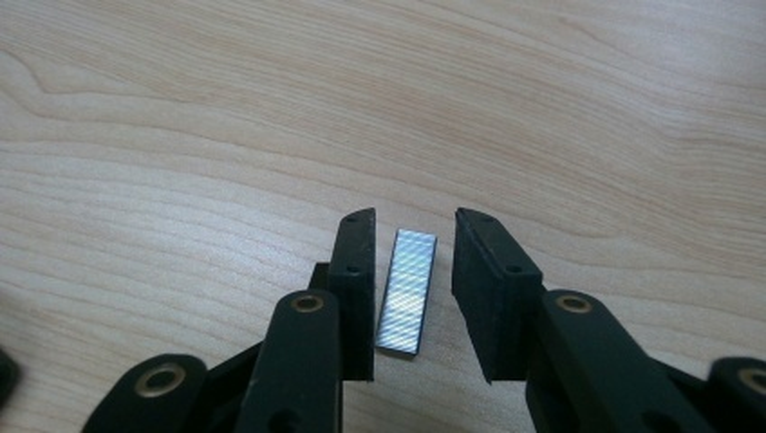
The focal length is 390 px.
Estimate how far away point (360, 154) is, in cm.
14.4
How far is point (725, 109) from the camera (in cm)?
15.0
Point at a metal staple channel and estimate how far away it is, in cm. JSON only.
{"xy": [403, 311], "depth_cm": 11.2}
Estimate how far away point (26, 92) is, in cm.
15.8
